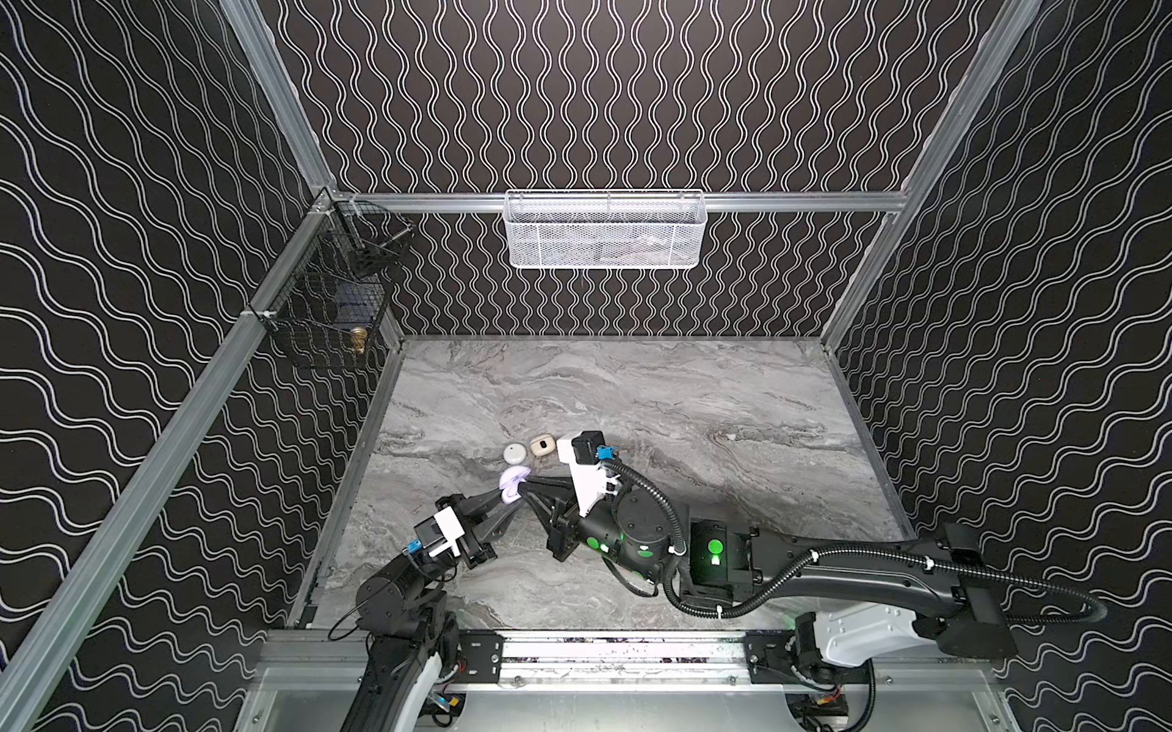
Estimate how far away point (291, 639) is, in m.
0.788
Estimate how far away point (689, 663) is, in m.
0.768
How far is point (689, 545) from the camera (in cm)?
42.2
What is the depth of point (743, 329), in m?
1.255
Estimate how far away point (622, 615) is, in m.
0.805
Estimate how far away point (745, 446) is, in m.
1.024
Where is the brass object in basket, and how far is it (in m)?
(358, 333), 0.831 m
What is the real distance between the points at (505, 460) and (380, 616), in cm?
47.8
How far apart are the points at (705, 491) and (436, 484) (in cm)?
57.0
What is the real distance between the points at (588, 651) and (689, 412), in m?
0.552
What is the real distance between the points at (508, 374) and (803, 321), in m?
0.796
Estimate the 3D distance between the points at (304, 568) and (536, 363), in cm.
65.6
